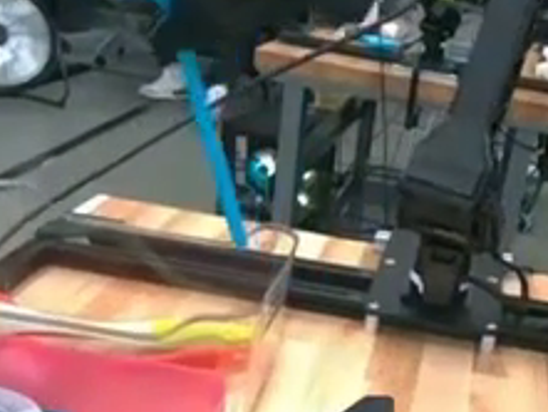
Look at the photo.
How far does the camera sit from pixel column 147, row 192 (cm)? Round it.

341 cm.

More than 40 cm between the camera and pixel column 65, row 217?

Yes.

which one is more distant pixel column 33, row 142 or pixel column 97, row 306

Pixel column 33, row 142.

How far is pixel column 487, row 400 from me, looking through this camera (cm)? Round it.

62 cm.

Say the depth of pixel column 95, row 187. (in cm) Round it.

343 cm.

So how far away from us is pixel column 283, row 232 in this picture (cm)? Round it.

93 cm.

